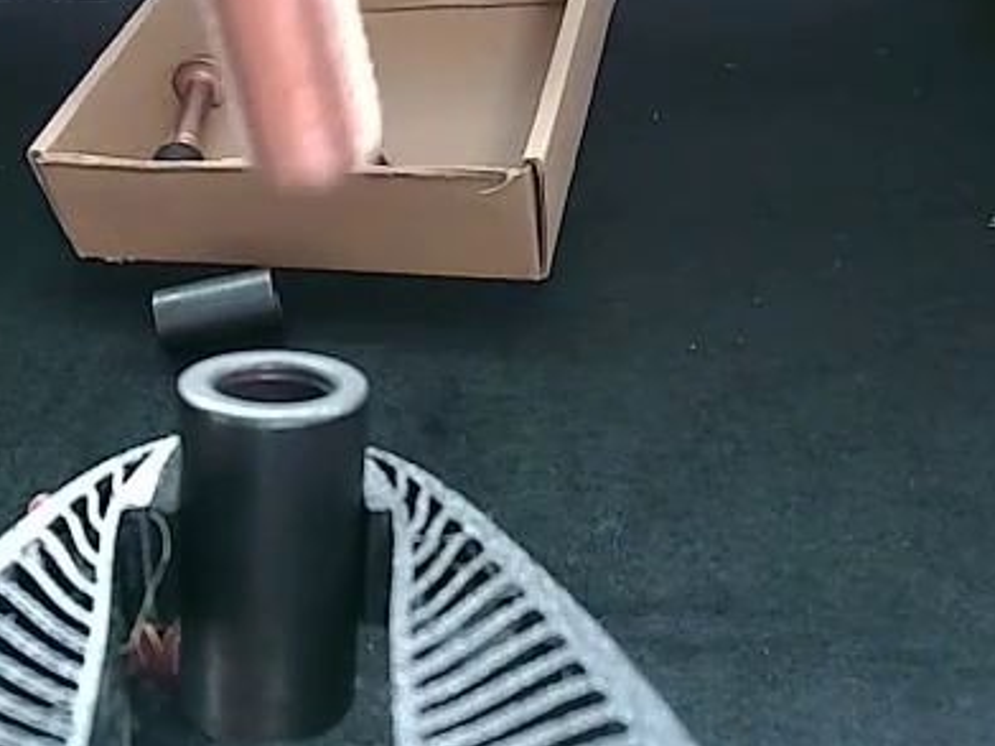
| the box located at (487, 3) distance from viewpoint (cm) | 43.8 |
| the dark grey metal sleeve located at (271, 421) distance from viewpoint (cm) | 11.2 |
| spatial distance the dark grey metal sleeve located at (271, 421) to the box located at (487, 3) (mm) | 356 |
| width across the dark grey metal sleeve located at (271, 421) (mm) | 19 |
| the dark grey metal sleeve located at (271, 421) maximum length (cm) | 4.1 |
